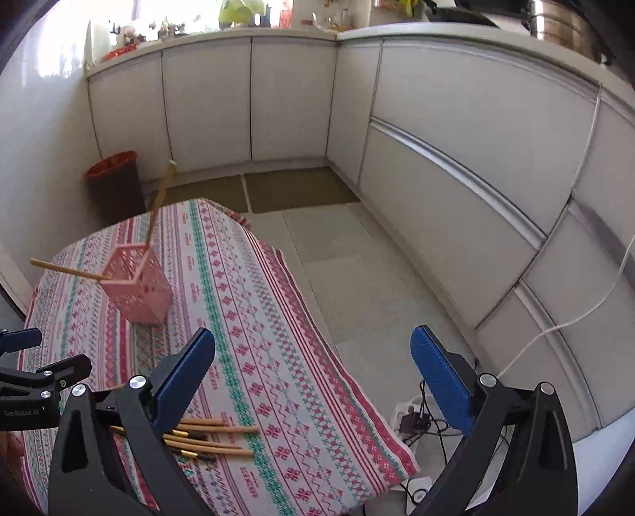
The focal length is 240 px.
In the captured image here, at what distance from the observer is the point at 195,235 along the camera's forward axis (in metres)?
0.46

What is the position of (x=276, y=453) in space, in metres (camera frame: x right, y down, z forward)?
(-0.042, 0.213, 0.211)

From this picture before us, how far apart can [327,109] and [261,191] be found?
1.795 feet

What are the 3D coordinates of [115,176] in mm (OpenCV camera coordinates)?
(-795, -347, 698)

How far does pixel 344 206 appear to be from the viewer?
3.521 feet

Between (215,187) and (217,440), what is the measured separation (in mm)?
1142

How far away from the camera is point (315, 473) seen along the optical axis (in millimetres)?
196

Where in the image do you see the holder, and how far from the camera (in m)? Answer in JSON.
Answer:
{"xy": [137, 286], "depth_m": 0.246}

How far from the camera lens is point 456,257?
1.881 feet

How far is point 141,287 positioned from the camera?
0.842 ft

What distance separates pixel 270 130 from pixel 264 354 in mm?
1109

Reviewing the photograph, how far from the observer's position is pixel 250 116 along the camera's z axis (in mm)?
994

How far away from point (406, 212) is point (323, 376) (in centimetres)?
62.7

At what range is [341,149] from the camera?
3.591ft

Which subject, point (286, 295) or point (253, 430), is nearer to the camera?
point (253, 430)

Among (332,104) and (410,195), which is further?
(332,104)

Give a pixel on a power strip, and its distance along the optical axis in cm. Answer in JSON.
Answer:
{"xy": [413, 421], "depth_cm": 37.8}

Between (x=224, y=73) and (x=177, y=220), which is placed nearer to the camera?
(x=177, y=220)

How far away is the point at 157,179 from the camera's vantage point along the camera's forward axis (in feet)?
3.39
